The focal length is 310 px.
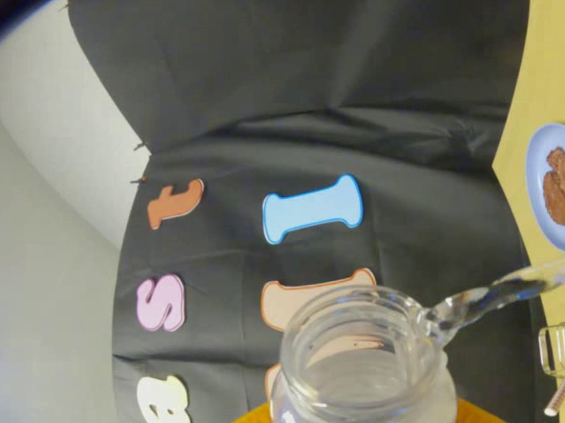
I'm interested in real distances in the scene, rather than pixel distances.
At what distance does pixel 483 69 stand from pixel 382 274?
0.768 meters

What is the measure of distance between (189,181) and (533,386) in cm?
136.3

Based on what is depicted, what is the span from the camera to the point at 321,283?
28.76 inches

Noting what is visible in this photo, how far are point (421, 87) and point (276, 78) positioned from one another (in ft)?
1.544

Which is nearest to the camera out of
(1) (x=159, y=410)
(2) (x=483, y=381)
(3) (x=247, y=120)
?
(2) (x=483, y=381)

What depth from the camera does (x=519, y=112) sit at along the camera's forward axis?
41.4 centimetres

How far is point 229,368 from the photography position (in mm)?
699

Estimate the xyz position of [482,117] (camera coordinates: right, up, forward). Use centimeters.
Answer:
(57.3, 37.1, 78.8)

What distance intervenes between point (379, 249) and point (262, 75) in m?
0.764

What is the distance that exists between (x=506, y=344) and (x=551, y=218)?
34.0 cm

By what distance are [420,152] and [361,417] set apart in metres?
0.883

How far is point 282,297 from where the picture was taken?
2.465ft

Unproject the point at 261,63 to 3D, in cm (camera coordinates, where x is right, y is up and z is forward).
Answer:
(-10.8, 56.5, 93.1)

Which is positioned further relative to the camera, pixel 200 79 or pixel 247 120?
pixel 247 120

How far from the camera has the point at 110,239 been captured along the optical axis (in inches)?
102.60

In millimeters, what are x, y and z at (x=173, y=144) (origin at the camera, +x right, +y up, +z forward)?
(-542, 388, 1433)

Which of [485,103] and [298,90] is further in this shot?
[298,90]

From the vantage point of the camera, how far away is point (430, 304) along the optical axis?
0.589m

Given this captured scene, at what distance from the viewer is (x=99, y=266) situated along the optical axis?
2293mm

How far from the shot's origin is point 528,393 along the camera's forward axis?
0.377m

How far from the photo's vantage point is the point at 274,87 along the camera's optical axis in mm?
1030

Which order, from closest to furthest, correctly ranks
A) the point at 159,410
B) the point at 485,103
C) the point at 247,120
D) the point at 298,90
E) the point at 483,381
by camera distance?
the point at 483,381 → the point at 159,410 → the point at 485,103 → the point at 298,90 → the point at 247,120
